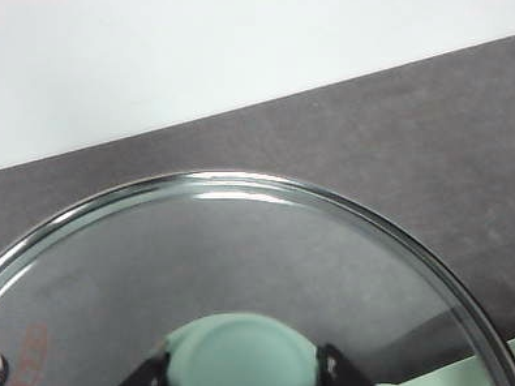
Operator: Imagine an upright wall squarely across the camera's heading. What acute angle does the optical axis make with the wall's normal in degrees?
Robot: 51
